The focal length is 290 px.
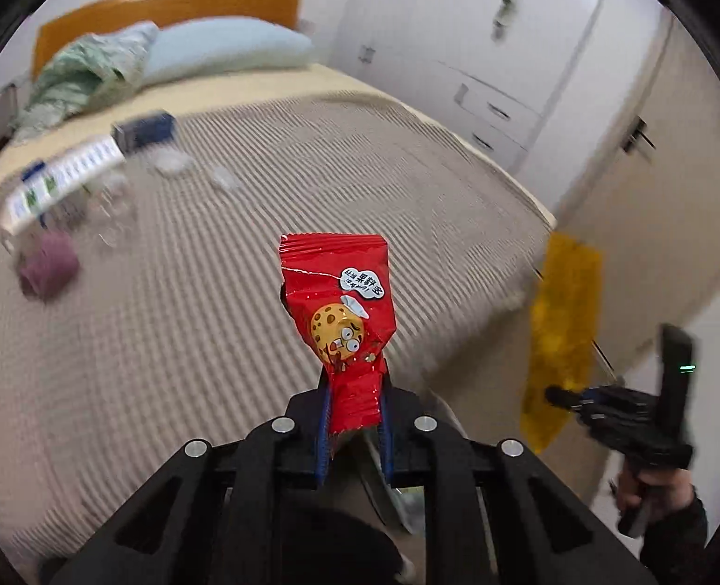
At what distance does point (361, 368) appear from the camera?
0.338 ft

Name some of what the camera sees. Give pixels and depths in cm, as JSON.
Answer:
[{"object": "red cookie wrapper", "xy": [345, 312], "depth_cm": 10.6}]

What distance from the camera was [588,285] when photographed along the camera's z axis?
0.182 meters

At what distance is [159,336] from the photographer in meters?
0.211

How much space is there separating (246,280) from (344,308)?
0.671 feet

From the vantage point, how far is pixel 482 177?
0.702 m

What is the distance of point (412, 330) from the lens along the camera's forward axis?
31.1 cm

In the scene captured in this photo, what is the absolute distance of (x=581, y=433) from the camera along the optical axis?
2.669 ft

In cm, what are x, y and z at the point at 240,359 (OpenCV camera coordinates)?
(-10.3, 5.7, 22.8)

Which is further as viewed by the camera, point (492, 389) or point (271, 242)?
point (492, 389)

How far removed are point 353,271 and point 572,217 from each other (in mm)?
1436

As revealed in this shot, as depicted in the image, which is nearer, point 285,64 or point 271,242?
point 271,242

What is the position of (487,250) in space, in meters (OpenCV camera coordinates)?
(0.223, -0.074, 0.467)

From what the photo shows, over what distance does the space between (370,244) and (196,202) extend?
33.0 cm

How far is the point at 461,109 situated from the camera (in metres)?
1.264

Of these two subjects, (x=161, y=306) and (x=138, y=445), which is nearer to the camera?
(x=138, y=445)

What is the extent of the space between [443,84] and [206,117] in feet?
4.376

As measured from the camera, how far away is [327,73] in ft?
3.794
